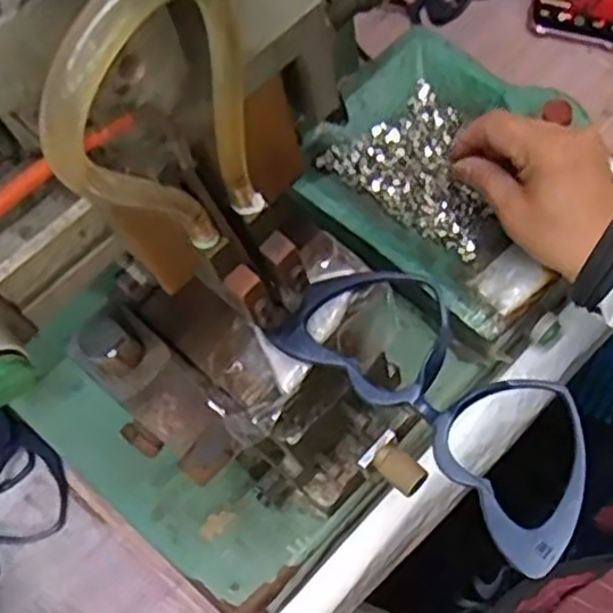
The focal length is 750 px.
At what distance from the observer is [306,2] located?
0.25 m

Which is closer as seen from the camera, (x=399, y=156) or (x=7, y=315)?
(x=7, y=315)

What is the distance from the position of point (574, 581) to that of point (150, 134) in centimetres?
37.8

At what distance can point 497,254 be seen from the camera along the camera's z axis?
455 millimetres

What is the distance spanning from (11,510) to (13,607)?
6.0 centimetres

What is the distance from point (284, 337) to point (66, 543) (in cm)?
26.2

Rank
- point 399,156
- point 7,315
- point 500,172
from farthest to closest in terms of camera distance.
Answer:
point 399,156
point 500,172
point 7,315

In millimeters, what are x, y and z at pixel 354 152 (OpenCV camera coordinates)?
(35, -97, 505)

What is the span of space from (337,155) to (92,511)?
0.27 meters

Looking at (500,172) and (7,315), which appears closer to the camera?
(7,315)

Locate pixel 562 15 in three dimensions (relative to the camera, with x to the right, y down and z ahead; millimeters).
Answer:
(201, -224, 591)

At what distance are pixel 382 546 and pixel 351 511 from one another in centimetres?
4.8

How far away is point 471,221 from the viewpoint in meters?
0.47

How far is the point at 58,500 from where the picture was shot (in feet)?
1.64

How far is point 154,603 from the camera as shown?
1.503ft

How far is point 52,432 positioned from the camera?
474mm

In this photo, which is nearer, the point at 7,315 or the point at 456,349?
the point at 7,315

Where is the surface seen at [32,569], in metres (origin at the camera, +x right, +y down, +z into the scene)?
(-0.164, 0.163, 0.482)

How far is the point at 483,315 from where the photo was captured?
42.7 centimetres

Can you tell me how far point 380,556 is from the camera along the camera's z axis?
0.45 metres

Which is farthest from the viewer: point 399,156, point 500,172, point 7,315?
point 399,156

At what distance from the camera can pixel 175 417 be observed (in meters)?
0.31

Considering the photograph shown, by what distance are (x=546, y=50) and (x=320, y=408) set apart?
1.275 feet
